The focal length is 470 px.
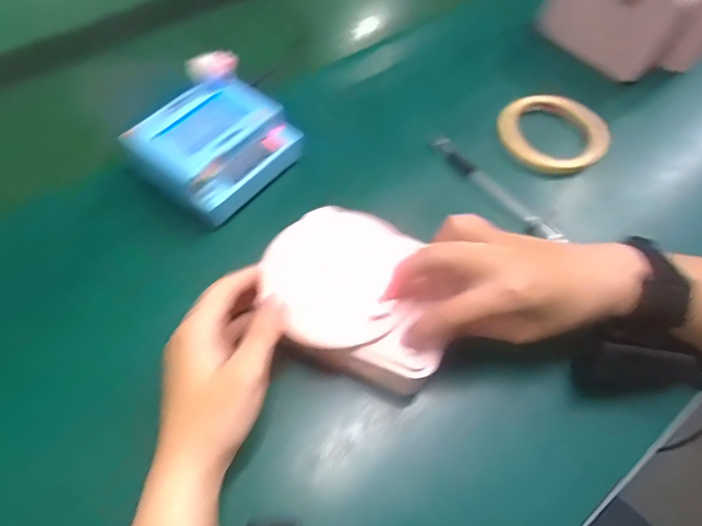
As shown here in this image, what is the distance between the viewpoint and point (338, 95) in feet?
1.968

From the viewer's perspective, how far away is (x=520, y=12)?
997 mm

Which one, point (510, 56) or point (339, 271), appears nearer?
point (339, 271)

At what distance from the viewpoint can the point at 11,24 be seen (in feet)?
2.087

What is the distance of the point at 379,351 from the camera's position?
11.91 inches

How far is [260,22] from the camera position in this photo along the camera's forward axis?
59.1cm

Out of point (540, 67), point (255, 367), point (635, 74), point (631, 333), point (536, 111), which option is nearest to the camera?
point (255, 367)

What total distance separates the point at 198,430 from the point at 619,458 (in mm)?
291

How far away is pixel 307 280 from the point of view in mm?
320

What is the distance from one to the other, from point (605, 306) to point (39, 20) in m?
0.782

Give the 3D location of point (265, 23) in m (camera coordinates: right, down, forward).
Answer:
(-0.108, -0.303, 0.594)

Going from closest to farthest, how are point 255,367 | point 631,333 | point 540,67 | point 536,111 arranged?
1. point 255,367
2. point 631,333
3. point 536,111
4. point 540,67

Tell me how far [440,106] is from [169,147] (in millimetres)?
295

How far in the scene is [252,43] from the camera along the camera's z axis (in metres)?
0.597

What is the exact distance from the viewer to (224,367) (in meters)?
0.273

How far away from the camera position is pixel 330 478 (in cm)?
33.5

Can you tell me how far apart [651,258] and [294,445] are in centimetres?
27.1

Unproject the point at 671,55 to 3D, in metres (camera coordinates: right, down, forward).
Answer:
(0.408, -0.265, 0.600)

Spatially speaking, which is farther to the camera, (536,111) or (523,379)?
(536,111)

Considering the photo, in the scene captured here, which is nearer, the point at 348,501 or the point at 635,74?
the point at 348,501

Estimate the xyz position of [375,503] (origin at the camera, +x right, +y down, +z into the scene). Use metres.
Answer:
(0.017, 0.170, 0.333)

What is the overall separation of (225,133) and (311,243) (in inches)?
5.01

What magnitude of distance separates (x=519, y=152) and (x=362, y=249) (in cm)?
20.5
